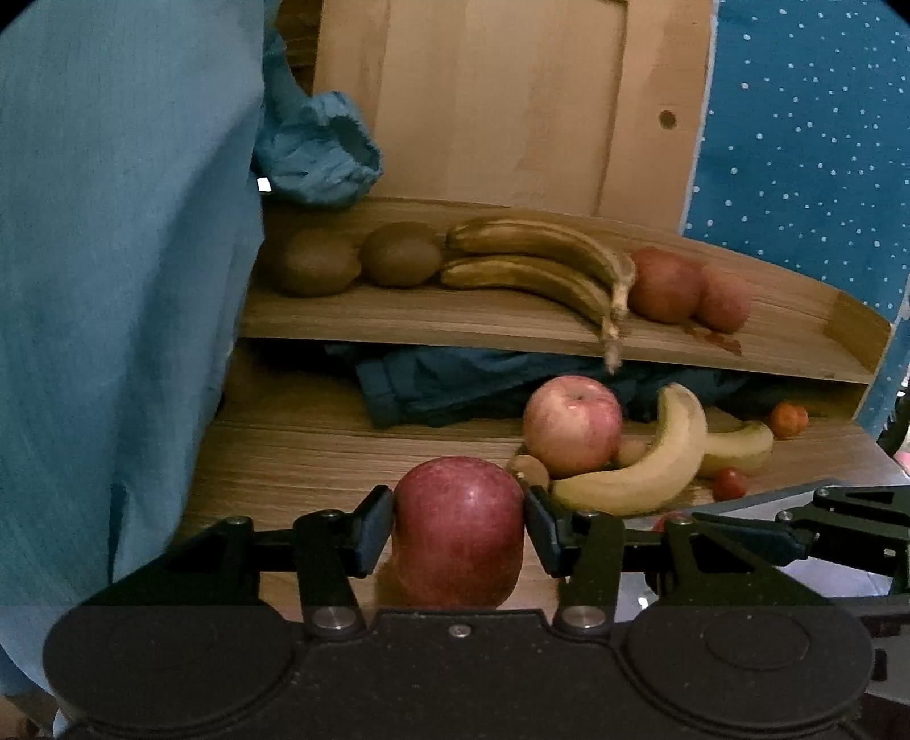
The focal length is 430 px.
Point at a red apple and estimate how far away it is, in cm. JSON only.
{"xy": [573, 420], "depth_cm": 23.2}
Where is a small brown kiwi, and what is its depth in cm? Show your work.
Pixel: (399, 255)
Edges: (360, 254), (442, 254)
Size in pixels = 442 - 360 = 82 px
Physical size: about 6.0 cm
Depth = focal length * physical size / size in pixels = 430 * 6.0 / 82 = 31.5 cm
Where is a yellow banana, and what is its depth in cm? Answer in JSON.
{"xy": [649, 484], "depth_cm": 22.1}
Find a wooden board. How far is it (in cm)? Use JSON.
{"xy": [292, 453], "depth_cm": 25.0}
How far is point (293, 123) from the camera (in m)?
0.244
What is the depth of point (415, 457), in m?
0.261
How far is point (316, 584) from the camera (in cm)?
7.0
